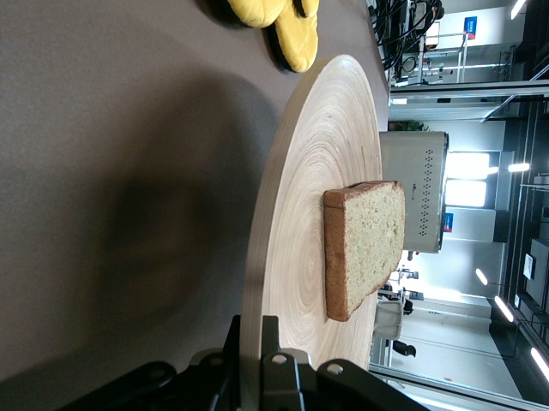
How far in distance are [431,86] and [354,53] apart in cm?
76.8

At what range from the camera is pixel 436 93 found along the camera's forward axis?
124.8 cm

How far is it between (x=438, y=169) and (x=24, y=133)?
673 mm

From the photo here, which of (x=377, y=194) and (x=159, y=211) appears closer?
(x=159, y=211)

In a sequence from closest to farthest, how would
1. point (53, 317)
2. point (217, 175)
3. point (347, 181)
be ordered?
1. point (53, 317)
2. point (217, 175)
3. point (347, 181)

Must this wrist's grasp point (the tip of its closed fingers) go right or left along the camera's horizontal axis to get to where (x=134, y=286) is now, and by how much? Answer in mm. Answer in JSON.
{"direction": "left", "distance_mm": 57}

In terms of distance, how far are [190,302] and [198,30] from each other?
15.8 cm

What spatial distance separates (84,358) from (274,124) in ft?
0.751

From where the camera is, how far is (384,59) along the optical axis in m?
1.079

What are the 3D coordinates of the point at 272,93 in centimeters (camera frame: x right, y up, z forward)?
(-0.4, 10.1, 29.1)

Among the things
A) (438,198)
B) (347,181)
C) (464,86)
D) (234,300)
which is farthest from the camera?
(464,86)

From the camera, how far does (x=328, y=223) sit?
26.6cm

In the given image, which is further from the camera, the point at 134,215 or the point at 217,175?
the point at 217,175

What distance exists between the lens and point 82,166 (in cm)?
12.8

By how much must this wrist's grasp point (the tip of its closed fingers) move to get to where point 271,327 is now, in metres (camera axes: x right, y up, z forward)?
(0.008, 0.010, -0.018)

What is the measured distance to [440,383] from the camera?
1.335 metres

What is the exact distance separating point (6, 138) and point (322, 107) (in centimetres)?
17.0

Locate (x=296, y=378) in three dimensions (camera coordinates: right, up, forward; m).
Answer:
(0.006, -0.055, 0.108)

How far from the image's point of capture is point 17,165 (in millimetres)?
107

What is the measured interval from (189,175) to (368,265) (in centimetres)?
18.7

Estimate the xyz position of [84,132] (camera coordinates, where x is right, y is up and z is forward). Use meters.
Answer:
(-0.075, 0.030, 0.128)

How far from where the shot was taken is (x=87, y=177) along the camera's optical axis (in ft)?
0.428

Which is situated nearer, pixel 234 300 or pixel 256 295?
pixel 256 295

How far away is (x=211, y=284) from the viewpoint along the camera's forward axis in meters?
0.217

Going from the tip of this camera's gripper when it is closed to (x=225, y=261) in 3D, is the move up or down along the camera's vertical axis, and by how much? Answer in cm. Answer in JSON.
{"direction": "up", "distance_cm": 2.6}

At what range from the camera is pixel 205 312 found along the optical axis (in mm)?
212

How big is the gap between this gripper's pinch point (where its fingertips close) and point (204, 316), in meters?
0.059
